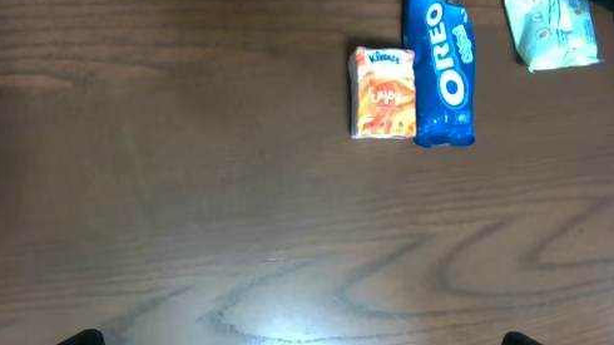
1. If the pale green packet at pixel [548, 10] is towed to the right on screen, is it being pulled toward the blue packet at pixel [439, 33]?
no
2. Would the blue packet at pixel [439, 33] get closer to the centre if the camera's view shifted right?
yes
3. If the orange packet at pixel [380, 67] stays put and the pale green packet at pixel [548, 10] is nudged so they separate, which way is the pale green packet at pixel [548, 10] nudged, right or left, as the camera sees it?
right
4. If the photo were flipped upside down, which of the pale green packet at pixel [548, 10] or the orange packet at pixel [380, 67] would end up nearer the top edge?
the orange packet
